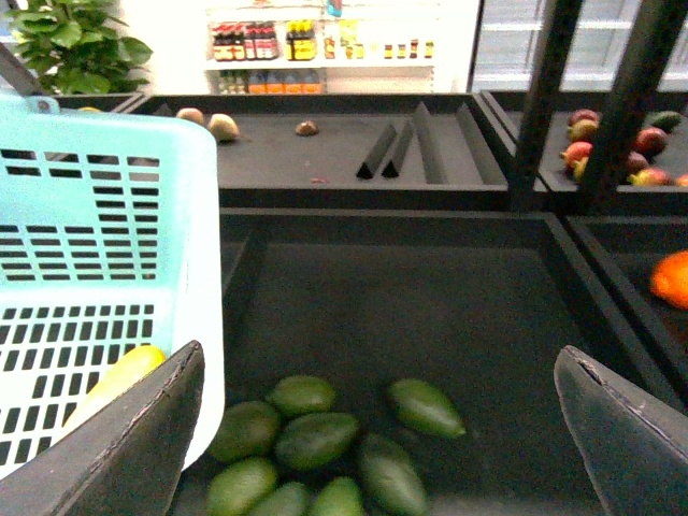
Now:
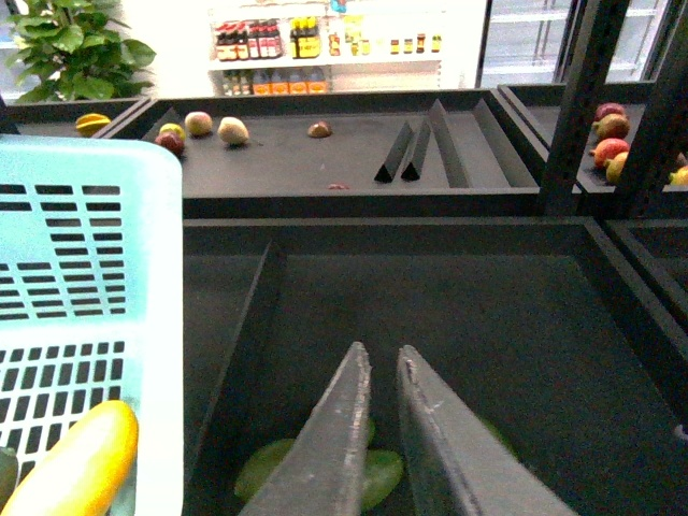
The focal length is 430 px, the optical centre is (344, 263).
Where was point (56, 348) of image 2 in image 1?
[93, 308]
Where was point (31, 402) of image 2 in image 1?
[72, 352]
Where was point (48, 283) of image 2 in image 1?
[90, 246]
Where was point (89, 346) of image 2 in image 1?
[122, 307]
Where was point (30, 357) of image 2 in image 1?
[70, 314]
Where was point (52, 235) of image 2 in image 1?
[97, 202]
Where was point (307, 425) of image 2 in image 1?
on the gripper
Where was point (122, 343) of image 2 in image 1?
[151, 306]
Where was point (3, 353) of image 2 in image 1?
[47, 309]
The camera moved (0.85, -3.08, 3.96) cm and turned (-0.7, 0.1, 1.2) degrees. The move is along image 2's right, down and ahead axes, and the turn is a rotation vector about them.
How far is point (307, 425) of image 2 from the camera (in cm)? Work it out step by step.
Match in image 1: it moves with the camera, so can't triangulate
Depth: about 7.1 cm
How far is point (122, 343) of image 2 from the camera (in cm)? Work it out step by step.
Match in image 1: (151, 306)
Lens distortion: small
Corrected for the turn = (151, 306) rotated by (0.7, -0.1, -1.2) degrees = (151, 305)
Disparity in y = 305 - 343 = -38 px
Pixels from centre = 305 - 263 = 42 px
Depth = (focal length * move down - pixels from centre * move ahead) / disparity = (430 * (-3.08) - 42 * 3.96) / (-38) = (-1324.4 - 166.32) / (-38) = -1490.72 / (-38) = 39.2 cm
